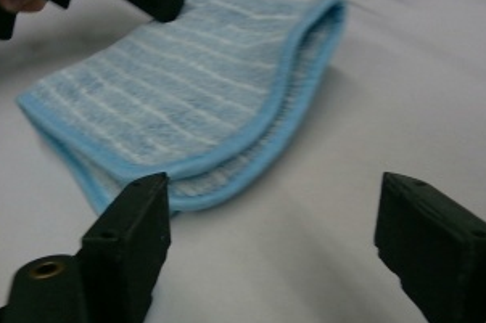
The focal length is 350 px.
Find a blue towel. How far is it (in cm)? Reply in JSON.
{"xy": [182, 105], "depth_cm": 18.9}
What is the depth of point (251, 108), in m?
0.178
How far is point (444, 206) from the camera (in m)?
0.077
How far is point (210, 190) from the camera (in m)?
0.163
